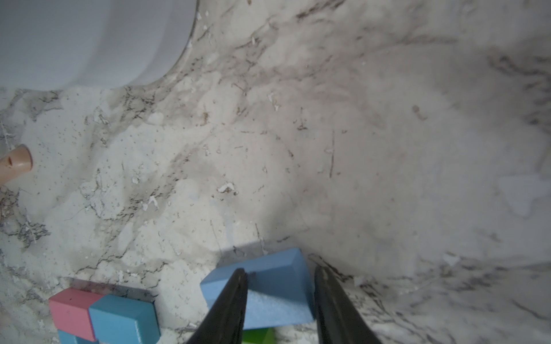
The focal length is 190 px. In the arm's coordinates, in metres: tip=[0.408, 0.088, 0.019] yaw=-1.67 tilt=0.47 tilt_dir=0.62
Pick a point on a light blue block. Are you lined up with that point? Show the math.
Light blue block: pixel (123, 318)
Spot straight below the gripper: (278, 280)
Gap right in the picture ≈ -0.119 m
Gap up in the picture ≈ -0.055 m
Picture right, in the arm's axes = (cos(yaw), sin(yaw)) = (cos(-1.67), sin(-1.67)) = (-0.099, -0.995)
Picture up, in the arm's axes = (-sin(yaw), cos(yaw)) = (0.995, -0.099)
Move = gap right × picture right + gap up × picture up = -0.119 × (-0.099, -0.995) + (-0.055) × (0.995, -0.099) = (-0.043, 0.124) m
New position = tip + move = (0.408, 0.088) + (-0.043, 0.124) = (0.365, 0.212) m
Distance to move = √((-0.043)² + 0.124²) = 0.131 m
Lined up (within 0.02 m)? 0.131 ≥ 0.02, so no
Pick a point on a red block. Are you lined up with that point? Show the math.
Red block: pixel (71, 302)
Spot straight below the gripper: (278, 280)
Gap right in the picture ≈ -0.189 m
Gap up in the picture ≈ -0.064 m
Picture right, in the arm's axes = (cos(yaw), sin(yaw)) = (cos(-1.67), sin(-1.67)) = (-0.099, -0.995)
Picture up, in the arm's axes = (-sin(yaw), cos(yaw)) = (0.995, -0.099)
Move = gap right × picture right + gap up × picture up = -0.189 × (-0.099, -0.995) + (-0.064) × (0.995, -0.099) = (-0.045, 0.194) m
New position = tip + move = (0.408, 0.088) + (-0.045, 0.194) = (0.363, 0.282) m
Distance to move = √((-0.045)² + 0.194²) = 0.199 m
Lined up (within 0.02 m)? 0.199 ≥ 0.02, so no
